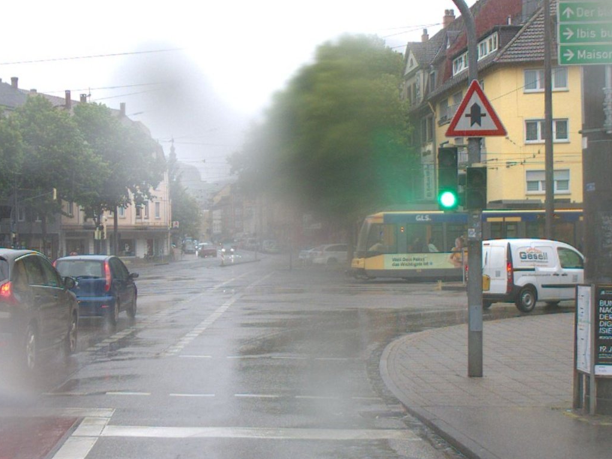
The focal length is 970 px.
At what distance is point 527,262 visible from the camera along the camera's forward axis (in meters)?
25.2

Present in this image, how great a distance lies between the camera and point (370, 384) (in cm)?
1230

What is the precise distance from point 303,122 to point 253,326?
144 feet

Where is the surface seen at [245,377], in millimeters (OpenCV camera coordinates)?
(-776, 1811, 12357)

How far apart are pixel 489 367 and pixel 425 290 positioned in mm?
1693

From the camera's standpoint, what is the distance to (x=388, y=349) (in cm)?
1624

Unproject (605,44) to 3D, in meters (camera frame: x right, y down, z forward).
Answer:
(2.98, -1.76, 9.83)

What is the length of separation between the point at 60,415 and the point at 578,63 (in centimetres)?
598

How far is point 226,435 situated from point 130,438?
83 cm

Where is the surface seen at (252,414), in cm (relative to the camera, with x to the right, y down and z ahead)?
(-53, 172, 942)

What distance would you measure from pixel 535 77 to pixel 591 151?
92 cm

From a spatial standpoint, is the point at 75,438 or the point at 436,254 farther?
the point at 436,254

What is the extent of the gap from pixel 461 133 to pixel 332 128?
159 ft

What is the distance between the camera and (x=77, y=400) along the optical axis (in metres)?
10.2

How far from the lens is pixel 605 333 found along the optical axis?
976 cm

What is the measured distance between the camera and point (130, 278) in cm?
2269

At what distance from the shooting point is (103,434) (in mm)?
8287

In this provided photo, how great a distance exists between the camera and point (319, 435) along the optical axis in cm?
862

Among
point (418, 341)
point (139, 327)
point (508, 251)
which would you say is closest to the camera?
point (418, 341)

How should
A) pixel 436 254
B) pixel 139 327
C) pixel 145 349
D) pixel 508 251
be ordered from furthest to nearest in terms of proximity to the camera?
pixel 436 254
pixel 508 251
pixel 139 327
pixel 145 349

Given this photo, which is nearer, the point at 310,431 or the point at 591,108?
the point at 310,431

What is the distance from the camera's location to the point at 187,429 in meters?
8.60

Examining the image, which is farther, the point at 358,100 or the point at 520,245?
the point at 358,100
